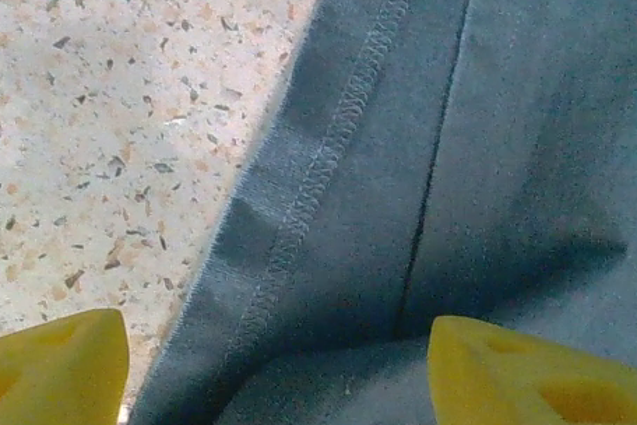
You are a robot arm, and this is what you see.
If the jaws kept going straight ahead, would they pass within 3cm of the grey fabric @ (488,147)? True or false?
False

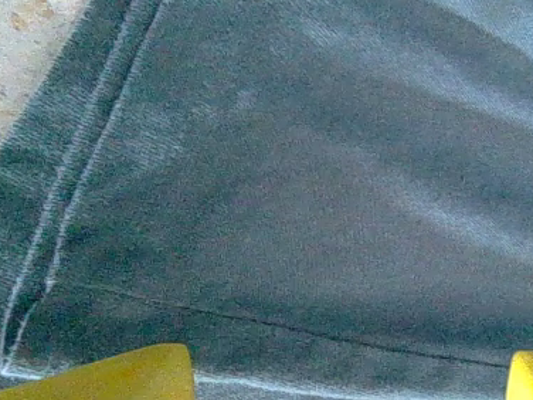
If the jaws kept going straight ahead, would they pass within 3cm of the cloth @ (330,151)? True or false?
True

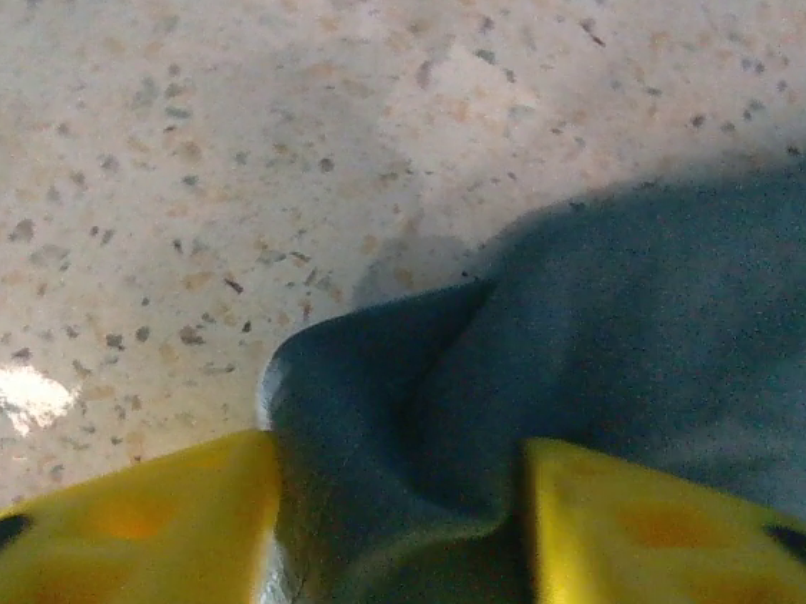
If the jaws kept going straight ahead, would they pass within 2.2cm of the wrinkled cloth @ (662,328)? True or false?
False

